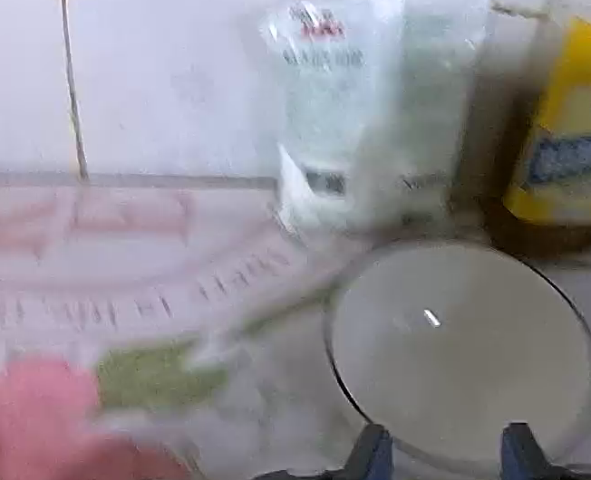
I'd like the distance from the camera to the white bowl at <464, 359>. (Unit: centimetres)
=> ~30.7 cm
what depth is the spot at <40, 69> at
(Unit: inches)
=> ~14.6 in
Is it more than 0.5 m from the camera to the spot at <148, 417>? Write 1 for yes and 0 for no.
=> 0
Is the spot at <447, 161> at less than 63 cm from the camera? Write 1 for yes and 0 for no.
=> 1
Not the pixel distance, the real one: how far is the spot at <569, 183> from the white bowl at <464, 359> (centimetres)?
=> ~12.3 cm
